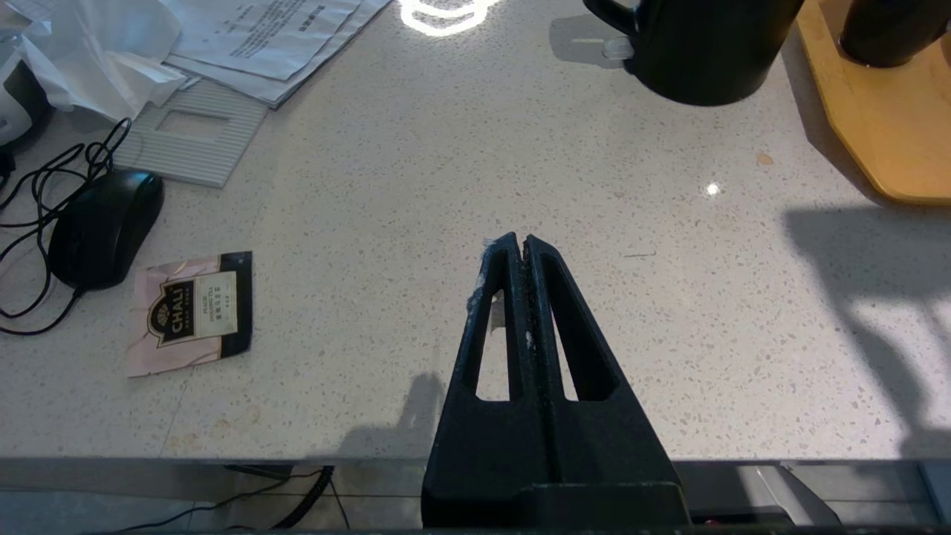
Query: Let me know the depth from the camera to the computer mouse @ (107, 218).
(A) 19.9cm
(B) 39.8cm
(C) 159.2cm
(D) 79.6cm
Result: (B)
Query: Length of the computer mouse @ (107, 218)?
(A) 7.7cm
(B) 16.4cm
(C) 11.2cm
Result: (C)
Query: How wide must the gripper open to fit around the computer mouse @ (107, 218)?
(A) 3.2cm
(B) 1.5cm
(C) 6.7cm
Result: (C)
